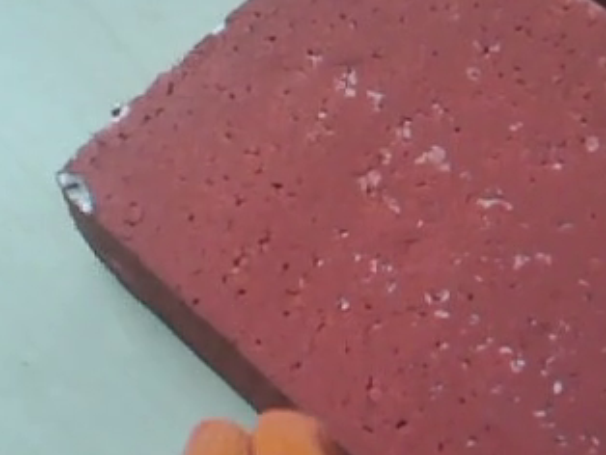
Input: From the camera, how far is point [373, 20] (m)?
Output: 0.218m
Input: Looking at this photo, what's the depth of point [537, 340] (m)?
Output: 0.199m
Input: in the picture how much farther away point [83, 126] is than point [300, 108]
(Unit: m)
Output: 0.043m
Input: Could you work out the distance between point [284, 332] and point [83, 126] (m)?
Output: 0.094m
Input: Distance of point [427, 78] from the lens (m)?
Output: 0.215m
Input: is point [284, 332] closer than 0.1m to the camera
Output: Nope
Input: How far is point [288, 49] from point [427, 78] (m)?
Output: 0.032m
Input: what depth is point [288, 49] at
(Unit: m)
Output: 0.214m
